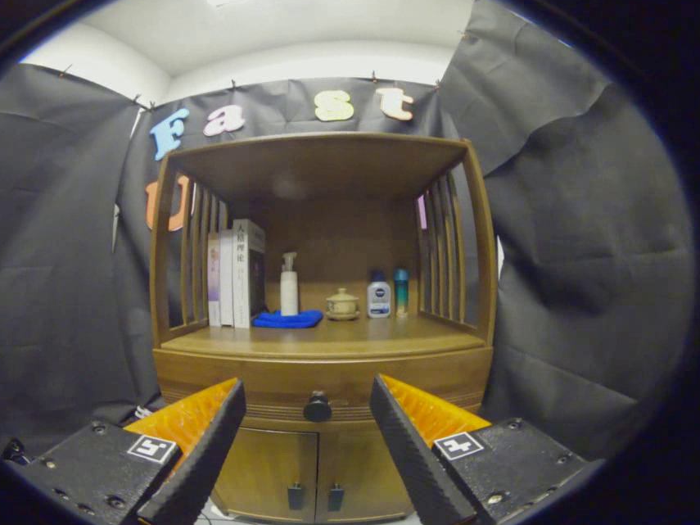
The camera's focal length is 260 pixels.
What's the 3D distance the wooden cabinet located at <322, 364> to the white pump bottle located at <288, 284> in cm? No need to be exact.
35 centimetres
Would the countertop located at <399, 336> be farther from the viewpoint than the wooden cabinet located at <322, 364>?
yep
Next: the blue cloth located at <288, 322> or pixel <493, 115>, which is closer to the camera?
the blue cloth located at <288, 322>
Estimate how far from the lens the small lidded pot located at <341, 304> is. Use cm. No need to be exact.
63 centimetres
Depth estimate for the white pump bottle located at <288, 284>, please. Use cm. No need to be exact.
65 centimetres
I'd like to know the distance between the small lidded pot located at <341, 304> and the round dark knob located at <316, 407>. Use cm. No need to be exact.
36 centimetres
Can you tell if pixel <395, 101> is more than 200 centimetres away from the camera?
nope
